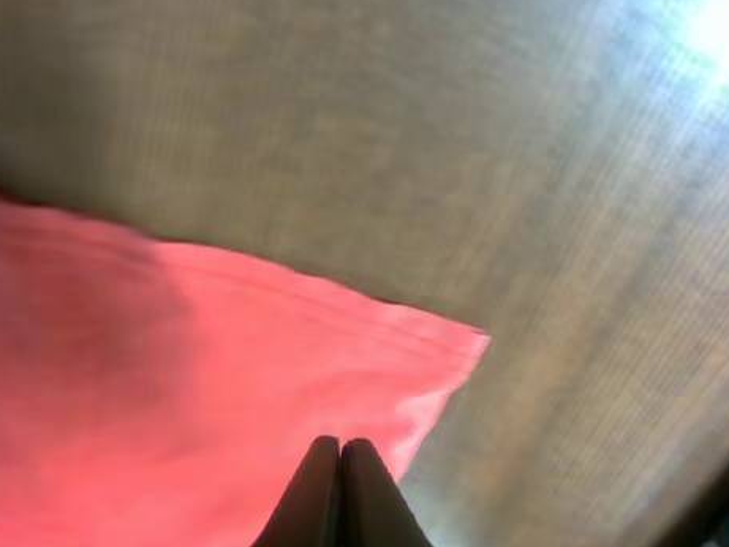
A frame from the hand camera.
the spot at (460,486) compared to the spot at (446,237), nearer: The spot at (446,237)
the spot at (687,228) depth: 16 centimeters
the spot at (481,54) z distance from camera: 14 centimeters
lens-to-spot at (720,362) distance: 18 centimeters
